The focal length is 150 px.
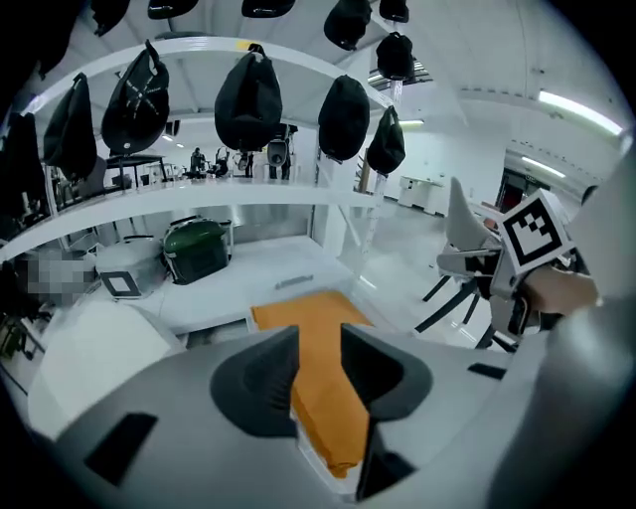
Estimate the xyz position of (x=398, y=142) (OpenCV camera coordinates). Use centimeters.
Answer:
(31.0, -42.7, 46.2)

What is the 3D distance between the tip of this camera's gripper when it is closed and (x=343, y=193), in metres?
0.50

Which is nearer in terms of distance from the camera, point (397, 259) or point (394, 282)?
point (394, 282)

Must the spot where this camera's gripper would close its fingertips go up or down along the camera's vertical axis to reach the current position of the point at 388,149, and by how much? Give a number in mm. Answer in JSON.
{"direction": "up", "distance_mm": 431}

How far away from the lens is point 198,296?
520 mm

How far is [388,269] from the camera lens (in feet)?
4.11

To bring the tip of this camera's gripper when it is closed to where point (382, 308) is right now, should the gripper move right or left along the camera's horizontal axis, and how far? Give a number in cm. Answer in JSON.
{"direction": "right", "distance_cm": 37.8}

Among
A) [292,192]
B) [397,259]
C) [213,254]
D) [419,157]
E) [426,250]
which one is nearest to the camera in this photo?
[292,192]

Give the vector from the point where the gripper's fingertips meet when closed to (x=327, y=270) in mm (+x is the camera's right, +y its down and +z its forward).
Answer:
(38, 46, 697)

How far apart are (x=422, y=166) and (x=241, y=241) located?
4.50 metres

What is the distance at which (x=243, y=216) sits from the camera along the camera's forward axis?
1.03 metres

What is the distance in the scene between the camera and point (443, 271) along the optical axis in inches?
21.28

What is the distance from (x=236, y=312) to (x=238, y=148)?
53.4 centimetres

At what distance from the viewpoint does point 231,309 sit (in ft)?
1.65

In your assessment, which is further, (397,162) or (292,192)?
(397,162)

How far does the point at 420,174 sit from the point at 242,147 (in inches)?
178.29

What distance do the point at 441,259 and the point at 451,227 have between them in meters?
0.15

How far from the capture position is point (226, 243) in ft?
2.28

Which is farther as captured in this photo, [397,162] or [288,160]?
[288,160]

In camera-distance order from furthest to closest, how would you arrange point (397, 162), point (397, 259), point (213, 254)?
point (397, 259), point (213, 254), point (397, 162)

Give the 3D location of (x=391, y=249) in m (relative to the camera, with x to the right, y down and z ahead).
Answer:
(0.835, -0.042, 1.637)

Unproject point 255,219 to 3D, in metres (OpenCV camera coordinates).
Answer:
(-0.470, -0.250, 1.054)

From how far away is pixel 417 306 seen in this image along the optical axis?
0.86 metres

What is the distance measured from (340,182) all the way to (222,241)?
82.7 cm

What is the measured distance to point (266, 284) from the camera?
2.149 ft

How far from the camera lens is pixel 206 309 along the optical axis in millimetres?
476

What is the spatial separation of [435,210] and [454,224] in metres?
3.62
